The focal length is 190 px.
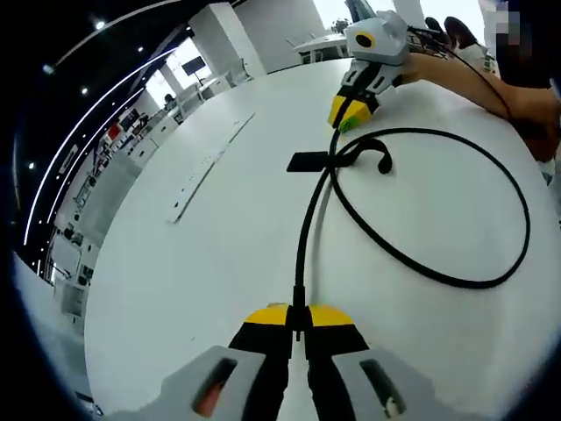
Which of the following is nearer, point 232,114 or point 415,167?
point 415,167

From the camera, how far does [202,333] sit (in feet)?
0.453

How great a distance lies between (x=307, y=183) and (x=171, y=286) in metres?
0.210

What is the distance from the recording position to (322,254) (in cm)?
14.7

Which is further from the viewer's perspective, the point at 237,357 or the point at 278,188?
the point at 278,188

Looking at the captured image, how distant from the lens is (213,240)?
0.646 ft

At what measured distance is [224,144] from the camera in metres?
0.326

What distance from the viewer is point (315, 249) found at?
151mm

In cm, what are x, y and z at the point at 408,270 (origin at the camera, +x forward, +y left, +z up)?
(11.4, -8.4, -4.1)

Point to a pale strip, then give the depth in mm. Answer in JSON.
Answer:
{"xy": [210, 167], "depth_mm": 295}

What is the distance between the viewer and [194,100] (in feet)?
6.111

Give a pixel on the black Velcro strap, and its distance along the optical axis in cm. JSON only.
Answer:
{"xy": [308, 161], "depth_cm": 21.1}

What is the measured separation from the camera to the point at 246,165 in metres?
0.255

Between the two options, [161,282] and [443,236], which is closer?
[443,236]

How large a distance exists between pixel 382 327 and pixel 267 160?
229 millimetres

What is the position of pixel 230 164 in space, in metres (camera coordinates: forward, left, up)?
(0.273, 0.102, 0.081)

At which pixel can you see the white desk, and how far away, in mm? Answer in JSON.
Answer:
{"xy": [220, 263], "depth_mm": 176}

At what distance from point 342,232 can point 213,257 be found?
13.6 cm

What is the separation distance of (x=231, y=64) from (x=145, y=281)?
11.036 feet

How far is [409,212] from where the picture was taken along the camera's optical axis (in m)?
0.137

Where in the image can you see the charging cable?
[437, 273]
